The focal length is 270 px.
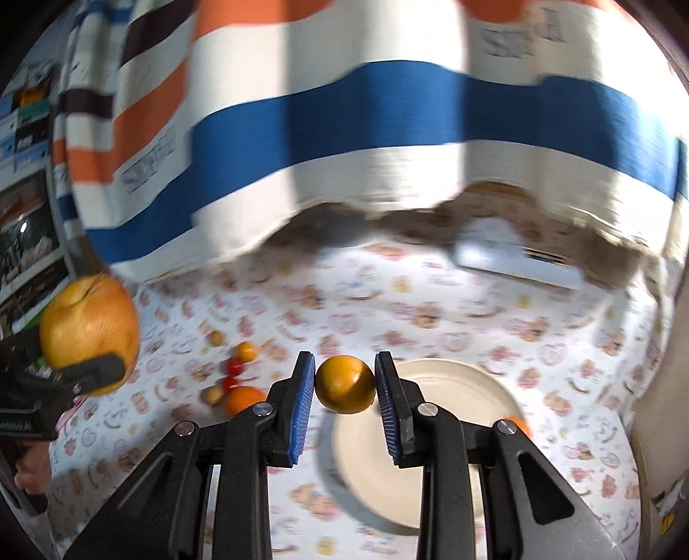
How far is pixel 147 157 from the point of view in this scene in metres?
0.243

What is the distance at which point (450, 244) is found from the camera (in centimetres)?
28.0

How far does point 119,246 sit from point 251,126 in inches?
12.74

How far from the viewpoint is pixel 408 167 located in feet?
0.538

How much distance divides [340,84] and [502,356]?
324 mm

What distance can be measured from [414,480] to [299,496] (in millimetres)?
105

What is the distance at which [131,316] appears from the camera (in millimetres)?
129

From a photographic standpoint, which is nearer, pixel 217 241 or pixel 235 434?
pixel 235 434

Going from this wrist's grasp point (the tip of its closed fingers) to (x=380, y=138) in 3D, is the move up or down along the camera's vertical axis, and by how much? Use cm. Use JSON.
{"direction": "up", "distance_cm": 13.9}

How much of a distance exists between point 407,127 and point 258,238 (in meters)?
0.139

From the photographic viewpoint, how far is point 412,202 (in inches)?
7.00

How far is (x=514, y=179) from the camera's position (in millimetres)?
218

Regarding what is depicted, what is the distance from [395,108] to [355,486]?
0.283 metres

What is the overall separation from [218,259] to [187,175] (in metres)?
0.120

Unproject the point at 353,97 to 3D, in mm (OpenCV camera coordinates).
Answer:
(6, -137, 152)

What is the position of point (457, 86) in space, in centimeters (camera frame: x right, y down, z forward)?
(9.3, -16.9, 15.5)

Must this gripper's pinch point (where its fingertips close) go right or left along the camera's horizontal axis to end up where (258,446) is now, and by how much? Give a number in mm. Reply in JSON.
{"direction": "left", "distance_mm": 25}

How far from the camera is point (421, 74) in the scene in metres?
0.129

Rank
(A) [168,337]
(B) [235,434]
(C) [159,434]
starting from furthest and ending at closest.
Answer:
(A) [168,337], (C) [159,434], (B) [235,434]

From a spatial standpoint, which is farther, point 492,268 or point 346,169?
point 492,268

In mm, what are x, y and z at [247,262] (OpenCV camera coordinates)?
(-123, -36, 318)

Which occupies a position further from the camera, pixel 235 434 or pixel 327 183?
pixel 327 183

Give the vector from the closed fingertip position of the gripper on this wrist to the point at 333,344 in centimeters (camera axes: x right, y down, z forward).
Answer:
(-1.6, 3.3, 20.8)

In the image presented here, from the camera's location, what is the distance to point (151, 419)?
23.7 cm

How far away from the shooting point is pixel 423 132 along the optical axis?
5.98 inches

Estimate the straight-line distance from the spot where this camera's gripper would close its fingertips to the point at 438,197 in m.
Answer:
0.143

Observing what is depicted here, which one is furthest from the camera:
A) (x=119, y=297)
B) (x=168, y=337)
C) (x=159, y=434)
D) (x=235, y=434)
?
(x=168, y=337)
